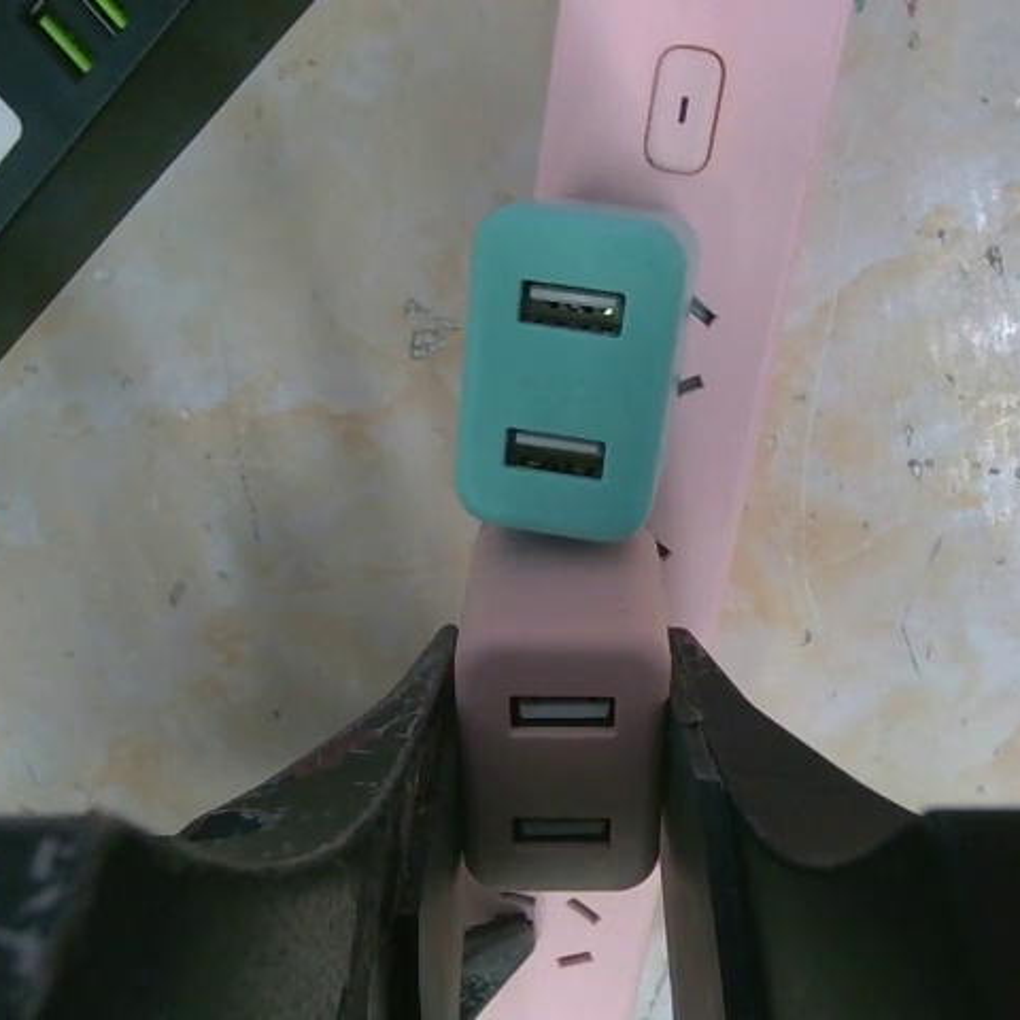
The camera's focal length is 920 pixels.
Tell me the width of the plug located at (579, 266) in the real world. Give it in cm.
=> 2.5 cm
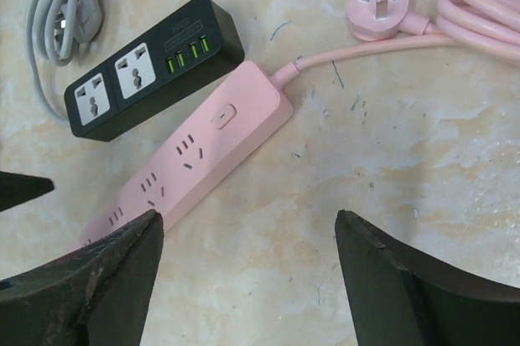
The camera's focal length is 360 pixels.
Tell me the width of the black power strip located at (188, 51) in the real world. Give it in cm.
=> 5.6 cm
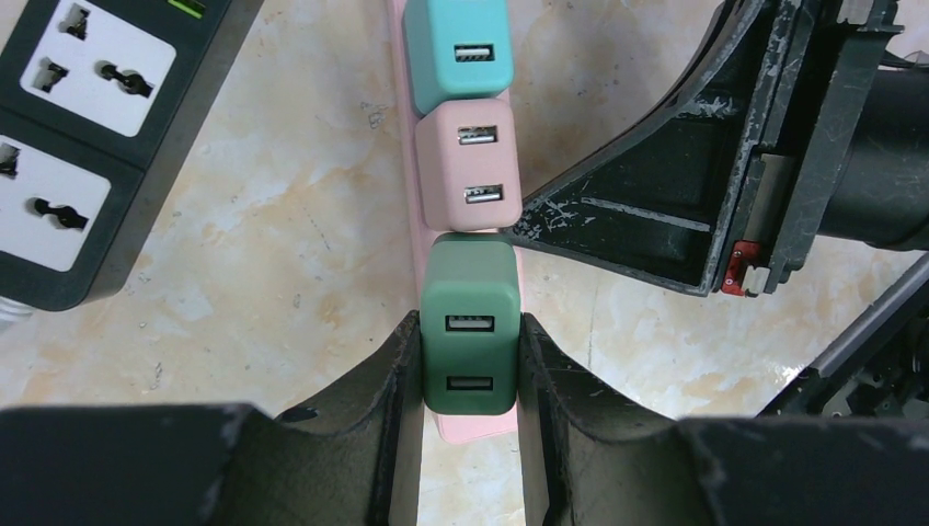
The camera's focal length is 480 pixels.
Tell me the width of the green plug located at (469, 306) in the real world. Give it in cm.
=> 2.5 cm
